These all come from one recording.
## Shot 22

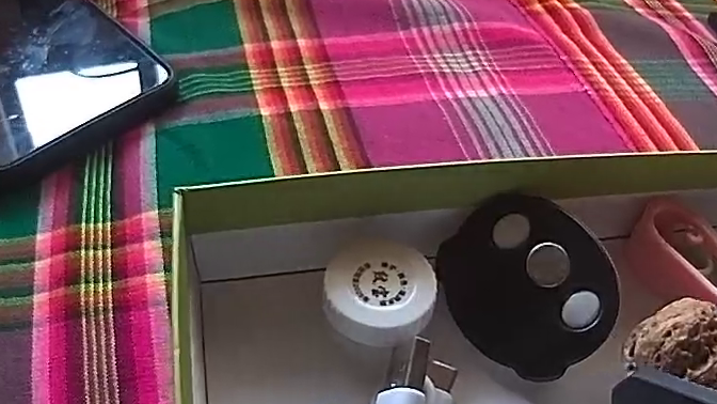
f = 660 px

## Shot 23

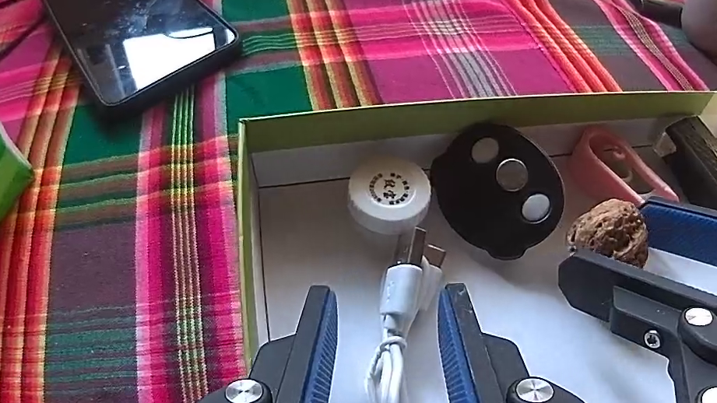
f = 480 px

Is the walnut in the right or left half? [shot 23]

right

